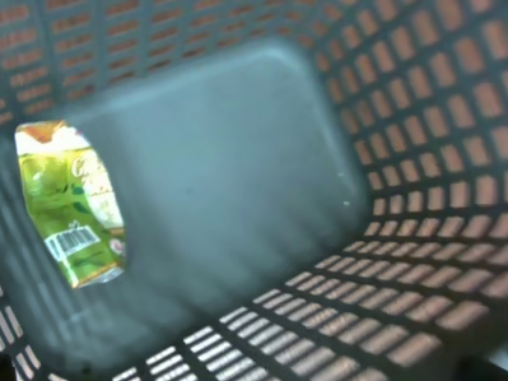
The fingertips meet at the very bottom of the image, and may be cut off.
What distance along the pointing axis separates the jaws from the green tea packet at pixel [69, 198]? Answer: 238 mm.
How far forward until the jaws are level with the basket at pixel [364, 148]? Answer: 344 mm.
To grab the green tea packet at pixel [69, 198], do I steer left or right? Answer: Left.
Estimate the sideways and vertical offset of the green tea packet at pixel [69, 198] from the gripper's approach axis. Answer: Left: 125 mm, down: 50 mm.
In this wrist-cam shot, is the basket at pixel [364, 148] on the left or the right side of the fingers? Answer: Right.
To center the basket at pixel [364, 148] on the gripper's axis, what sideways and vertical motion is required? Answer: Right: 142 mm, down: 37 mm.
